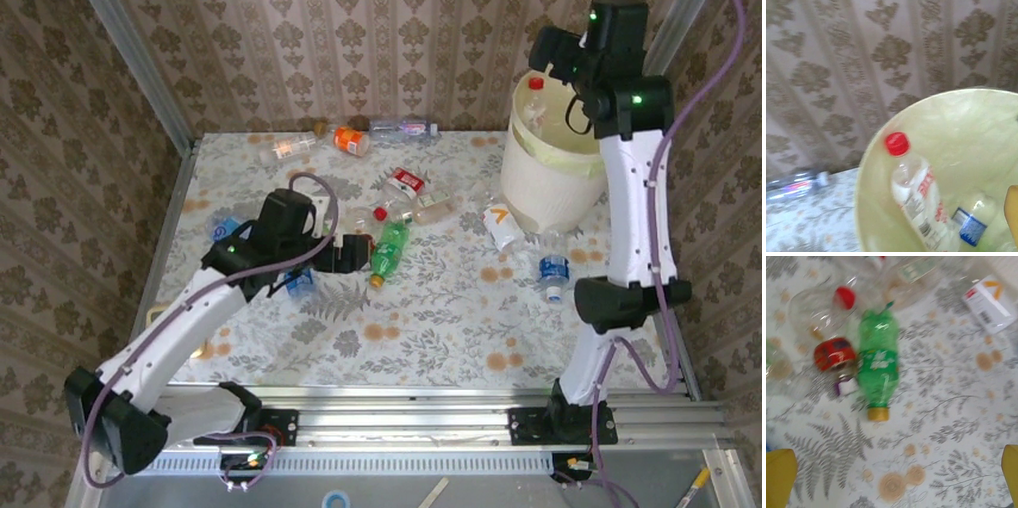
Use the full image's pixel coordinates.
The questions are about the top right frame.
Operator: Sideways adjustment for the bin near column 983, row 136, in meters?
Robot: right 0.153
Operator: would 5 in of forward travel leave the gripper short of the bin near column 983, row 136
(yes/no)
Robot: yes
